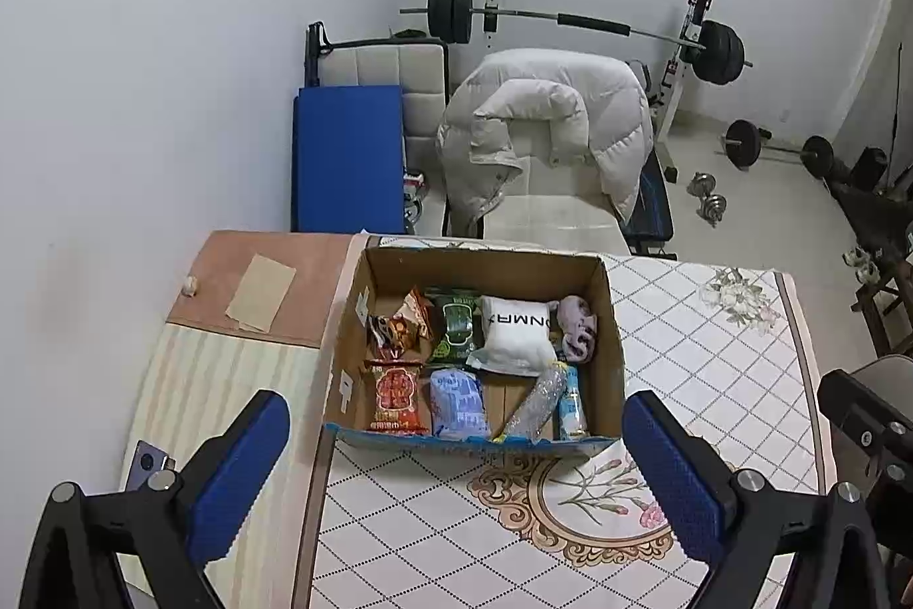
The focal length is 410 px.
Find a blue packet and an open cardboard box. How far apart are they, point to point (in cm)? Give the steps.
Blue packet: at (461, 401), depth ≈ 48.4 cm
Open cardboard box: at (610, 342), depth ≈ 47.7 cm
Offset in the image plane ≈ 19.8 cm
Depth offset = 48.4 - 47.7 = 0.7 cm
Straight-line distance = √(offset in the image plane² + depth offset²) = √(19.8² + 0.7²) = 19.8 cm
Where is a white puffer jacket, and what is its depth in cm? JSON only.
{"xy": [556, 120], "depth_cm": 97.0}
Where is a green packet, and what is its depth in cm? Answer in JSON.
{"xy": [456, 331], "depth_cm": 53.6}
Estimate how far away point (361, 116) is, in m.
1.002
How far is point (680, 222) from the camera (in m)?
1.671
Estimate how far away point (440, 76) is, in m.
1.015
